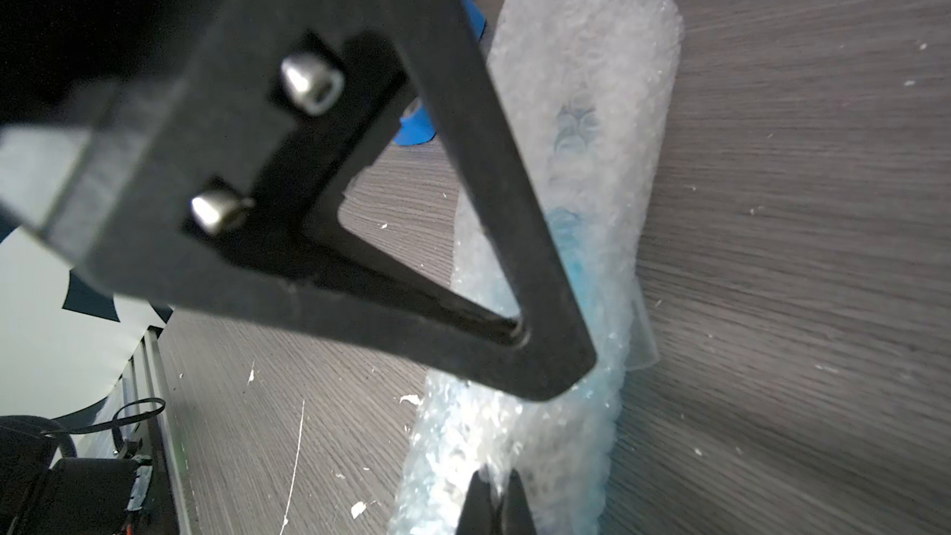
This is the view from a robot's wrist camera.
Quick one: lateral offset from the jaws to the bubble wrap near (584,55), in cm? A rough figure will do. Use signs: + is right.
3

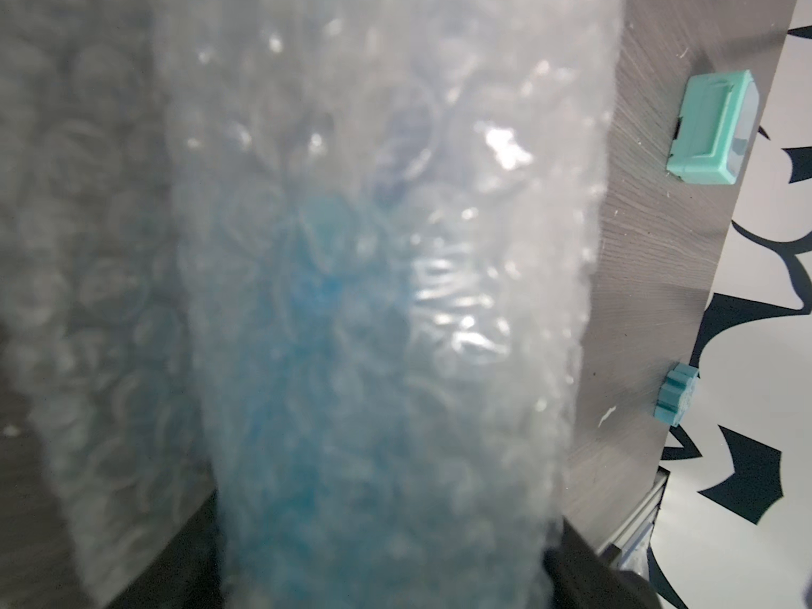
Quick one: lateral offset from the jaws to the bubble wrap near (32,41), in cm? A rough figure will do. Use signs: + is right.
-5

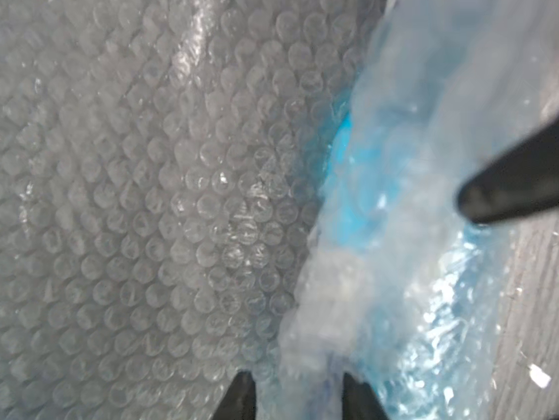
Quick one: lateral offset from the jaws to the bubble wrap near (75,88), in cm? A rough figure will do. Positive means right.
-8

